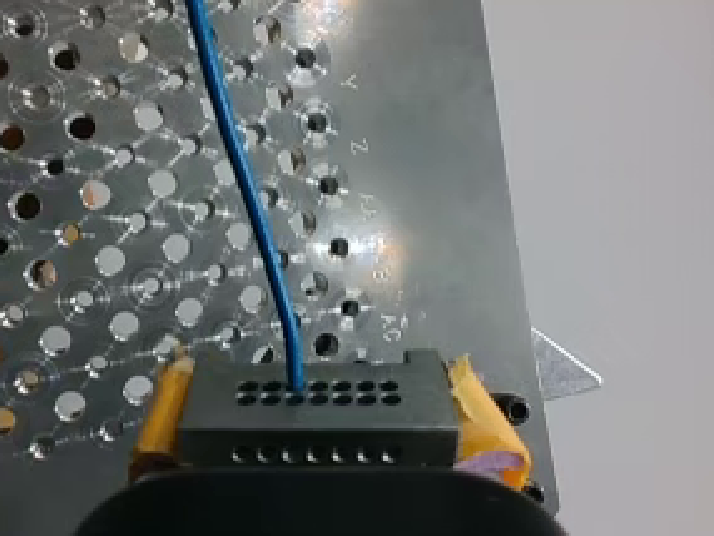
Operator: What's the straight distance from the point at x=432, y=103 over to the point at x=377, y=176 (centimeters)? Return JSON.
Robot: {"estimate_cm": 3.0}
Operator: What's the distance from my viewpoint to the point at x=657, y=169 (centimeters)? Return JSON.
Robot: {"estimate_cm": 30.7}
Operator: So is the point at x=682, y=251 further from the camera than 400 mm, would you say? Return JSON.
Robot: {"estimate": false}
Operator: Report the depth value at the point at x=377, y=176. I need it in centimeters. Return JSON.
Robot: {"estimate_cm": 24.5}
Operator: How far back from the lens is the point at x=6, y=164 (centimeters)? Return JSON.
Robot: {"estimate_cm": 21.2}
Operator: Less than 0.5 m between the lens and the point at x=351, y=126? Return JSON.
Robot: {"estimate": true}
